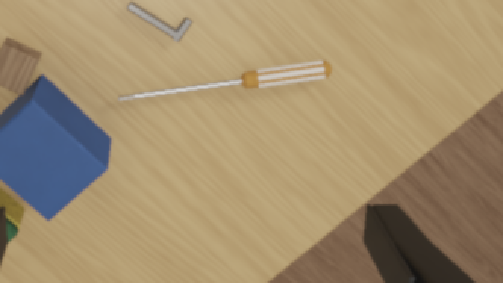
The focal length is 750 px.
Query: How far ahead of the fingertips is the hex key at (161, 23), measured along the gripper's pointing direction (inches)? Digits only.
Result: 10.4
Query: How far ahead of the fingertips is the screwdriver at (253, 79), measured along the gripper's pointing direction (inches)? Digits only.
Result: 10.2
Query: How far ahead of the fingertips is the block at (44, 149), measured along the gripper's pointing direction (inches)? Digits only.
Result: 8.8
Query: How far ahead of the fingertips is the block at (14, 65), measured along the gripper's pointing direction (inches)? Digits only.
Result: 10.0
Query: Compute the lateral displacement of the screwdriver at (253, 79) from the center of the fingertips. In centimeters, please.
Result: 5.6 right
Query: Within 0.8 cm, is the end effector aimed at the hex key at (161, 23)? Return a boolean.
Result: False
